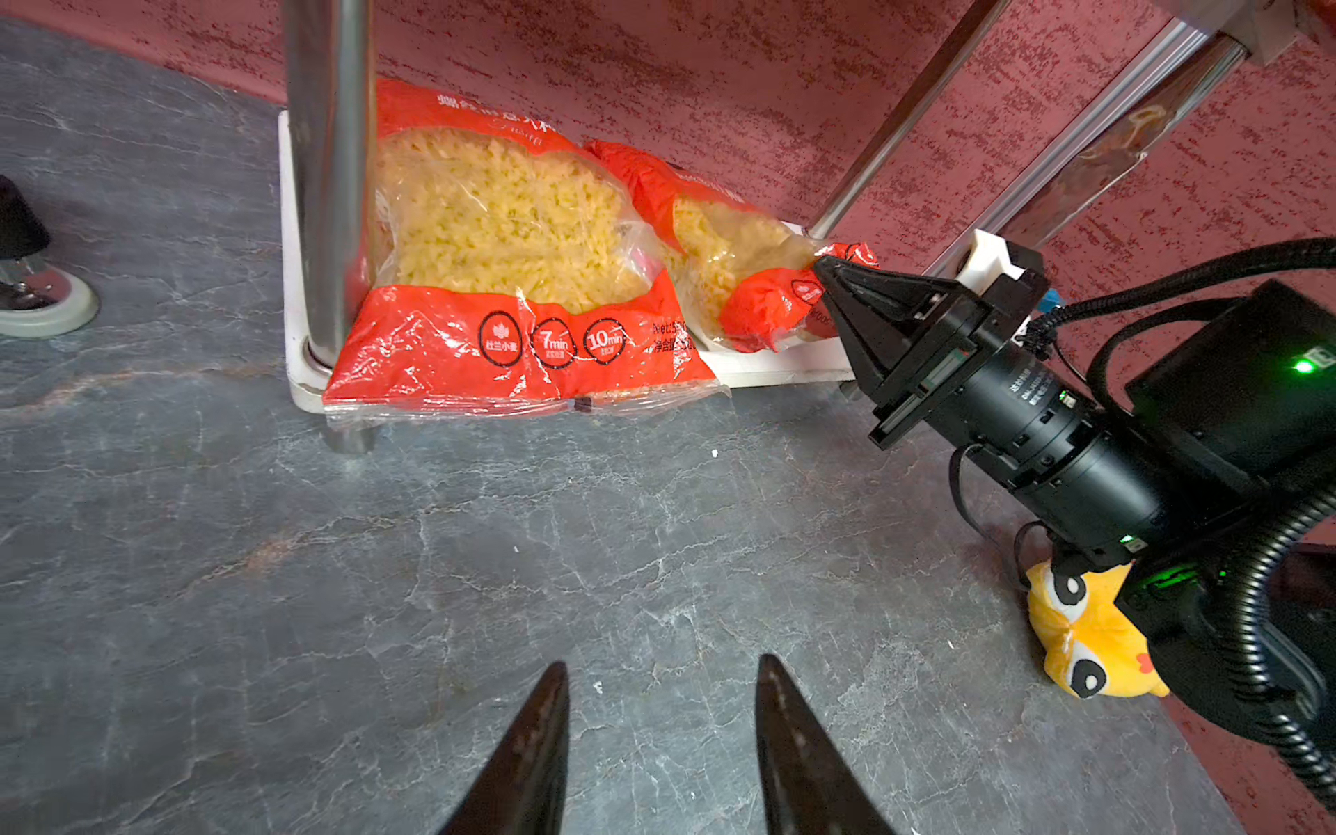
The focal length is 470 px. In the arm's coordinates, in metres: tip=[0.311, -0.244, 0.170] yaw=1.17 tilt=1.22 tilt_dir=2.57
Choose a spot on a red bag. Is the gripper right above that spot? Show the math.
Red bag: at (722, 245)
Where the gripper would land: (496, 777)
Error right in the picture ~ 0.060 m
Error up in the picture ~ 0.247 m
Picture right, in the arm's axes = (cos(yaw), sin(yaw)) = (cos(1.17), sin(1.17)) = (0.390, 0.921)
Picture up, in the arm's axes = (-sin(yaw), cos(yaw)) = (-0.921, 0.390)
Move = error right * picture right + error up * picture up = 0.060 * (0.390, 0.921) + 0.247 * (-0.921, 0.390) = (-0.204, 0.152) m
Goal = tip + move = (0.311, -0.244) + (-0.204, 0.152) = (0.107, -0.092) m
Length of the move = sqrt((-0.204)**2 + 0.152**2) = 0.254 m
Lined up (within 0.02 m)? 0.254 >= 0.02, so no
